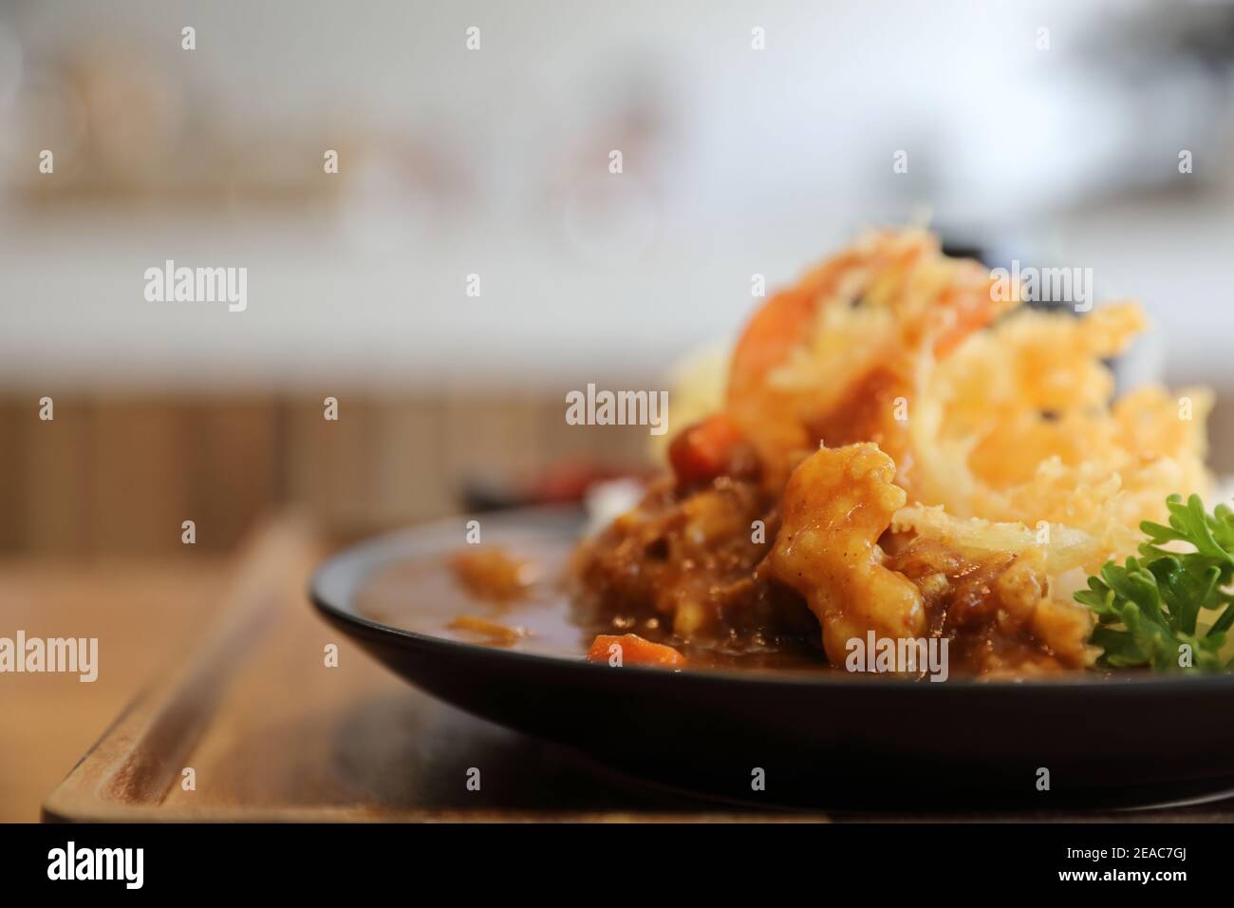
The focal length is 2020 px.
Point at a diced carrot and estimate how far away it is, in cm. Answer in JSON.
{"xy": [634, 652], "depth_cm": 38.4}
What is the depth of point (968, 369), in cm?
44.6
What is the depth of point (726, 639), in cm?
40.5
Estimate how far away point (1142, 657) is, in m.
0.369
